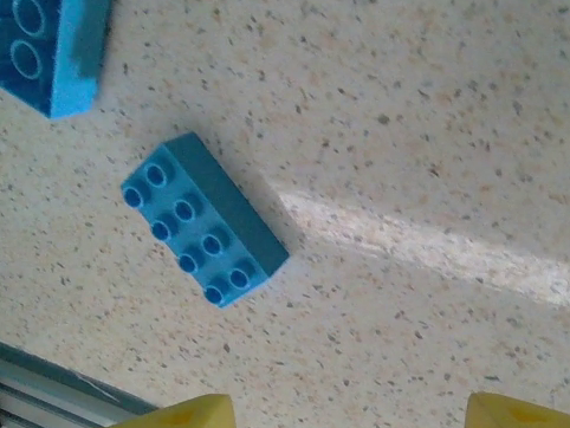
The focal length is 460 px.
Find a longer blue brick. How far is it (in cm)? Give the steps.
Location: (205, 220)
Opposite edges: (150, 155), (256, 287)
Span in the image = sqrt((256 - 150)^2 + (287 - 155)^2) = 169 px
Real span ≈ 6.2 cm
Distance = focal length * real span / span in the image = 460 * 6.2 / 169 = 16.9 cm
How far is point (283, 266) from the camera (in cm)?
19.5
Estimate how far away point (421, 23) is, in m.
0.14
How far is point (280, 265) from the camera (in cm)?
18.5
